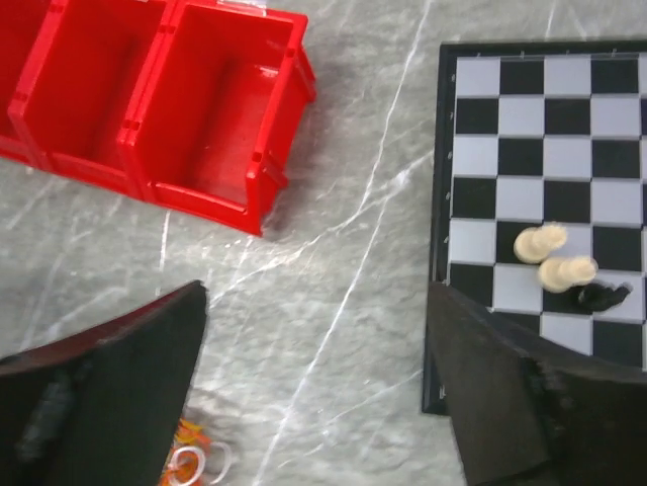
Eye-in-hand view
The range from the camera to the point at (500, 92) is 33.7 cm.
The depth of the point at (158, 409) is 10.8 cm.
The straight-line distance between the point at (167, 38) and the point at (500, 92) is 28.9 cm.
